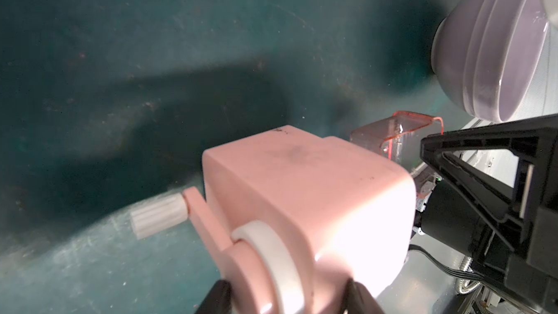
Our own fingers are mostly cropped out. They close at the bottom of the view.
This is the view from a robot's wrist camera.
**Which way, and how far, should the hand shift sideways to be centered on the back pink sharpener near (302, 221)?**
right: 0.004 m

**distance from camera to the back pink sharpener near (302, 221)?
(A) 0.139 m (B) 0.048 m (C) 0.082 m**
C

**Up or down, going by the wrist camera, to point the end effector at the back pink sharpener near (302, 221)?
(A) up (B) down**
A

